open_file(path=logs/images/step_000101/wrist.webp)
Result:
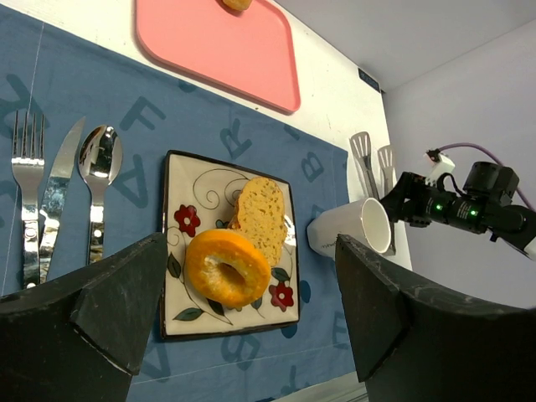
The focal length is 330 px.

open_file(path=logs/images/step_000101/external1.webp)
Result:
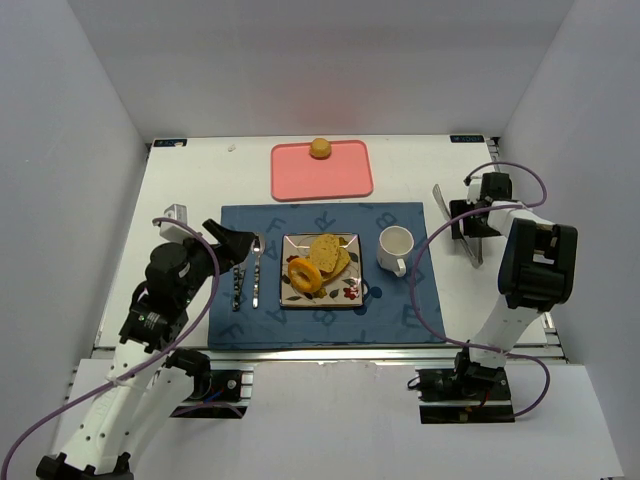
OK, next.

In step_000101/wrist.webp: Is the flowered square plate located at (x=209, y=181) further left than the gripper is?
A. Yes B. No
A. Yes

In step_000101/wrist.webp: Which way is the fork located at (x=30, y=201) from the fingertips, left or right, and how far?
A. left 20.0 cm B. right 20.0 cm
A. left 20.0 cm

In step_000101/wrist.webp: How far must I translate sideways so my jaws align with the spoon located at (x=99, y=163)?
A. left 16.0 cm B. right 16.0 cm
A. left 16.0 cm

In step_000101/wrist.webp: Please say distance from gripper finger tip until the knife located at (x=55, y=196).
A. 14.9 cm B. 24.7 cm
B. 24.7 cm

